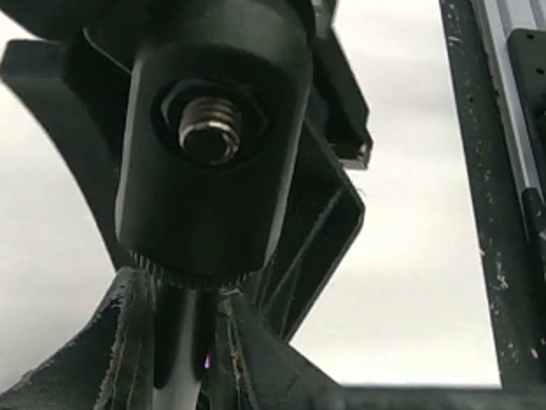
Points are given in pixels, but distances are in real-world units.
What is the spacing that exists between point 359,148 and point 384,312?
210mm

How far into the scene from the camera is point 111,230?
0.199 metres

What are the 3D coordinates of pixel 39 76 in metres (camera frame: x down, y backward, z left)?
(-0.031, -0.159, 0.056)

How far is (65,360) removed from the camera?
0.092 m

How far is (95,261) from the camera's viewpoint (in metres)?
0.393

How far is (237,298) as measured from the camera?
0.124 metres

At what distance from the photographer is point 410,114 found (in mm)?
506

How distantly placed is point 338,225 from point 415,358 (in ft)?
0.667

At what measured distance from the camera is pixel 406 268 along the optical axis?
1.402 ft

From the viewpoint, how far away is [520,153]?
49.4cm

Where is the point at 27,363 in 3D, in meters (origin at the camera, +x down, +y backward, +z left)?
(0.084, -0.351, 0.130)

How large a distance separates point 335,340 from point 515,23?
0.339 meters

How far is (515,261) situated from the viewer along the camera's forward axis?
45.9cm

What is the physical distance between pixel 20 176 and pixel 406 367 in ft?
0.846

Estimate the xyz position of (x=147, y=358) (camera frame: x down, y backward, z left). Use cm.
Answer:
(2.4, -10.5, 1.9)

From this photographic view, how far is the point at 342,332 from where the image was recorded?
1.295 feet
